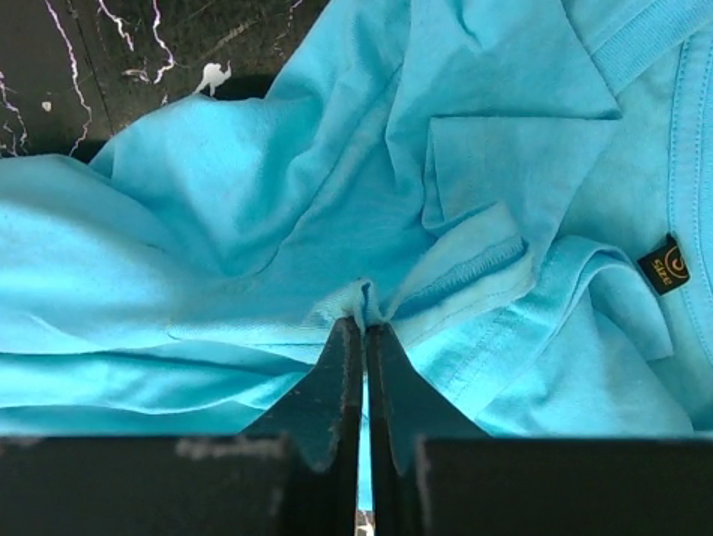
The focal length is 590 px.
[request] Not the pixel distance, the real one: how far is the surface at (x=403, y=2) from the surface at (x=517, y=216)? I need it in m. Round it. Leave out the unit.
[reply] 0.08
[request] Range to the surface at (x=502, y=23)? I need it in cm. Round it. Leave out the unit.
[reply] 19
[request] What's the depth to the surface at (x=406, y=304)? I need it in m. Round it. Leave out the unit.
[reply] 0.17
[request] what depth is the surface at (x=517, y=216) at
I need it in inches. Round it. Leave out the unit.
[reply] 8
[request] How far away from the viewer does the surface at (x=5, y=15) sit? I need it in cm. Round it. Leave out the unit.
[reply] 25
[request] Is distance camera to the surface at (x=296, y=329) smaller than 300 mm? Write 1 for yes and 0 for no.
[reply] 1
